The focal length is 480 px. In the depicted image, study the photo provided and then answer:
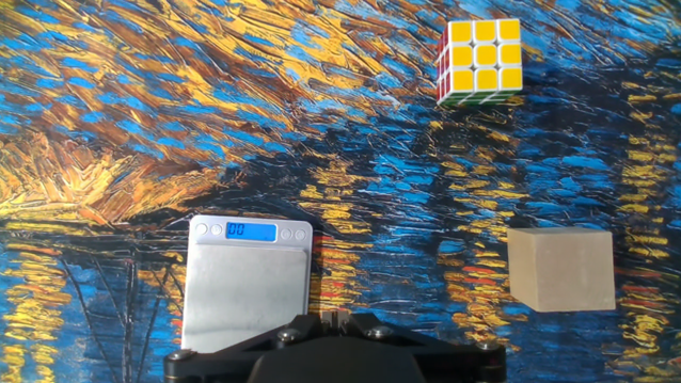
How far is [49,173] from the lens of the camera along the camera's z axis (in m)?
0.43

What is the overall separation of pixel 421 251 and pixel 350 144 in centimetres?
11.2

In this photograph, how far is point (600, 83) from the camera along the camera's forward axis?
0.42 meters

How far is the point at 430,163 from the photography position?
423 millimetres

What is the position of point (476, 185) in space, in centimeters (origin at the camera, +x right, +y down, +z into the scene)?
(11.9, -0.6, 42.2)

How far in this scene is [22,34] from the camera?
426 millimetres

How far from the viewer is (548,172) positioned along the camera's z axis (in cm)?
42.2

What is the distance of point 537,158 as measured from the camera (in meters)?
0.42

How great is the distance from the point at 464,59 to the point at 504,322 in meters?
0.23

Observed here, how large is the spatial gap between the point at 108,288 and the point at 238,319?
0.12m

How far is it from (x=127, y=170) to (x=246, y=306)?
0.16 m

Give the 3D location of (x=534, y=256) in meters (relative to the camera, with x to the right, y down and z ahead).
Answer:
(0.145, 0.049, 0.362)

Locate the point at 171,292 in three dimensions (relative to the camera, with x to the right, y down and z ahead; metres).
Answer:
(-0.148, 0.088, 0.424)

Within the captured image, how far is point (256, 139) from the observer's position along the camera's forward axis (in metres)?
0.42

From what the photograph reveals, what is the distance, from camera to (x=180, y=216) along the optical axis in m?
0.42

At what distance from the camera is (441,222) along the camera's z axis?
0.42m

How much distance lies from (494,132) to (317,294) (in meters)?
0.21

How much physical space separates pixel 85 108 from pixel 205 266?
0.576 ft
